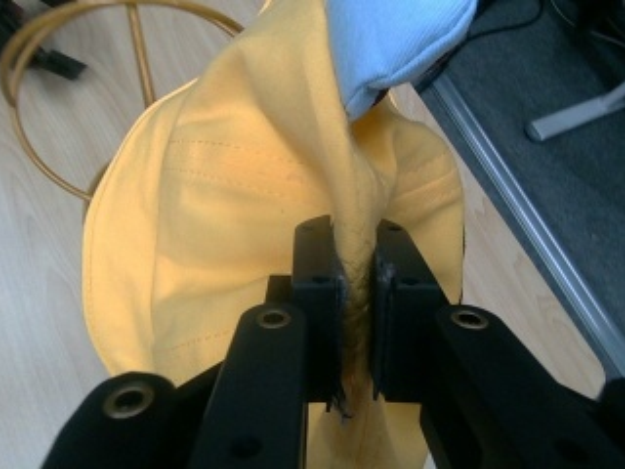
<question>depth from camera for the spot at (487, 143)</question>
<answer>~137cm.</answer>
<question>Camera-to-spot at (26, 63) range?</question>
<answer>~42cm.</answer>
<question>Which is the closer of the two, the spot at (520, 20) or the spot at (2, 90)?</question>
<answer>The spot at (2, 90).</answer>
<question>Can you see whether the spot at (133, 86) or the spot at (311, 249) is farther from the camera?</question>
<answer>The spot at (133, 86).</answer>
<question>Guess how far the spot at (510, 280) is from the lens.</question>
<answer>~50cm.</answer>
